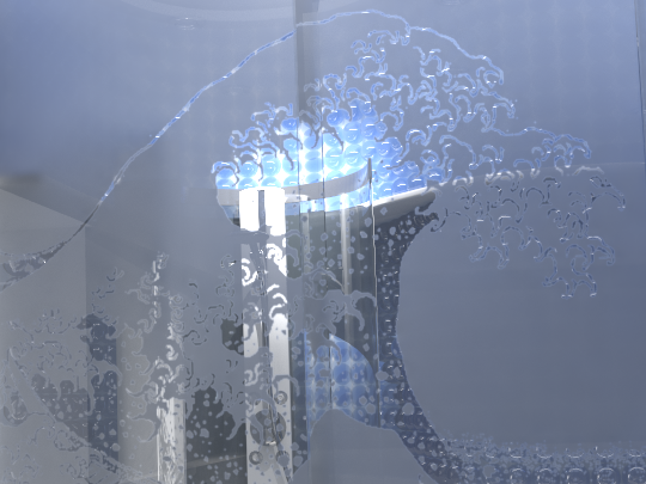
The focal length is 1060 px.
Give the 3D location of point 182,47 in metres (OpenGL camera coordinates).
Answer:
(-0.46, 0.64, -3.52)

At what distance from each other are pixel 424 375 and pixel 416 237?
1.42ft

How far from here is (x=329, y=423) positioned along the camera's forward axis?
10.7 ft

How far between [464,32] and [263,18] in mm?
655

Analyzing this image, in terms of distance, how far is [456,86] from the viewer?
3.37 meters

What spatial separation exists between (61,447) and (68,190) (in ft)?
2.76

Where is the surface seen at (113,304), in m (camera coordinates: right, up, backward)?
(-0.68, -0.20, -3.44)

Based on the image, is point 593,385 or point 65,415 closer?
point 593,385

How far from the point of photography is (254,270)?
3.39 m

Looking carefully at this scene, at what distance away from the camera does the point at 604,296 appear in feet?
10.6

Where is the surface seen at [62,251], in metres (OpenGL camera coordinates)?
(-0.85, -0.03, -3.48)

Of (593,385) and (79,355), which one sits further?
(79,355)

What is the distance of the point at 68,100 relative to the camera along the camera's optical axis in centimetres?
355

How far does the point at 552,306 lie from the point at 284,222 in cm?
88

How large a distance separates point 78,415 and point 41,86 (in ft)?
3.61

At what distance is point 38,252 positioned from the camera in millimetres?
3488

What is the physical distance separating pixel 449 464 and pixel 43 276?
1444 mm

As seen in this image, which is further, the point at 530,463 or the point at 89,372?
the point at 89,372

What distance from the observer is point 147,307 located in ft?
11.2

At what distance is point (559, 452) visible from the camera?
125 inches

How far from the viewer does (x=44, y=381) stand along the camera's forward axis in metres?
3.43
